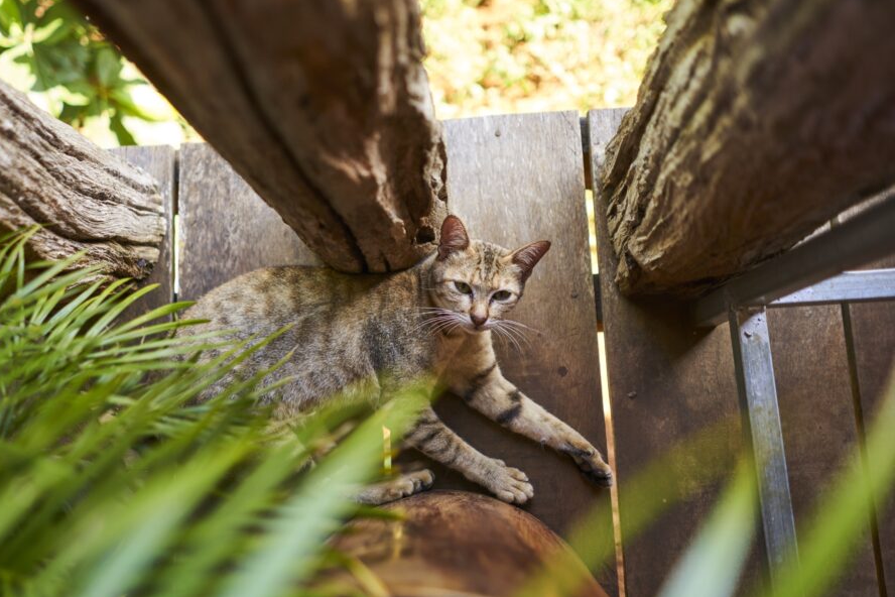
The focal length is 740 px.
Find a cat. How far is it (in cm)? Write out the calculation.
Position in the image: (403, 349)
Endpoints: (223, 284), (610, 470)
Size in the image = √((610 - 223)² + (470 - 284)²) = 429 px
True size ≈ 47.0 cm
Depth = focal length · true size / size in the image = 740 · 47.0 / 429 = 81.1 cm
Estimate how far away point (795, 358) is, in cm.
81.8
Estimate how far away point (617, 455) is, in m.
0.806
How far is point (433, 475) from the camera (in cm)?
81.6
